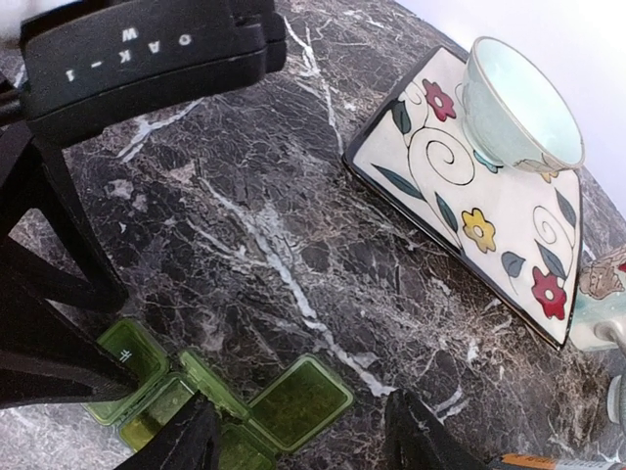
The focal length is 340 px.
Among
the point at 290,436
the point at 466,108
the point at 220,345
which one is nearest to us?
the point at 290,436

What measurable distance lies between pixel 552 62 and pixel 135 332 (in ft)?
1.559

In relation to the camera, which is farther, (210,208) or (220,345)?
(210,208)

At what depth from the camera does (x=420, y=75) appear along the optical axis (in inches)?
9.36

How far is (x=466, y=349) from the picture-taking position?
180mm

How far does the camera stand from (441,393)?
16.5cm

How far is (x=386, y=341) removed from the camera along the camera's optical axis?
0.169m

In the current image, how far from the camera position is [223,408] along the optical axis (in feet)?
0.366

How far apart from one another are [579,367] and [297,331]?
251mm

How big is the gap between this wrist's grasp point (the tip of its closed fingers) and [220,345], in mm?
65

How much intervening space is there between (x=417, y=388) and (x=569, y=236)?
202 mm

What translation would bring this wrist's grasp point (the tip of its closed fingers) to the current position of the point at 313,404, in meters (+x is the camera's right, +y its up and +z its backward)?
(0.004, -0.016, -0.029)

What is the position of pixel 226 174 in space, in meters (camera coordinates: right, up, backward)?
(-0.042, 0.034, -0.179)

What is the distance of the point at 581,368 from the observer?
0.203m

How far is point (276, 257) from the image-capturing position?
17.0 cm

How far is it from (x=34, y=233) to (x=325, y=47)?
24.7cm

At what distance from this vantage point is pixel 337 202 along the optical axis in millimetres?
192

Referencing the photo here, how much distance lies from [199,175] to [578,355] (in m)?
0.323

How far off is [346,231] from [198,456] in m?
0.138

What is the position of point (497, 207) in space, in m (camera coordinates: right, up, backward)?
(0.143, 0.021, -0.219)

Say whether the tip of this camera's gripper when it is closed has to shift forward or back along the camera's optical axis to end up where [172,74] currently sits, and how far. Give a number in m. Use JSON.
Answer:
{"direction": "back", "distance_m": 0.044}

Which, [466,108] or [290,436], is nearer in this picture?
[290,436]

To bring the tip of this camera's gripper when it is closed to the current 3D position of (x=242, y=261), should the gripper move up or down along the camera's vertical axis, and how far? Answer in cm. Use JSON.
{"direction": "up", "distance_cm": 3.9}

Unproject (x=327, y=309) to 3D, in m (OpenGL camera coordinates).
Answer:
(0.012, -0.037, -0.166)

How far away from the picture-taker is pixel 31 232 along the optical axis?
0.136 meters

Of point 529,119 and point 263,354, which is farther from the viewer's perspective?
point 529,119

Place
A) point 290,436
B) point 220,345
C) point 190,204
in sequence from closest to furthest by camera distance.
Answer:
point 290,436 → point 220,345 → point 190,204
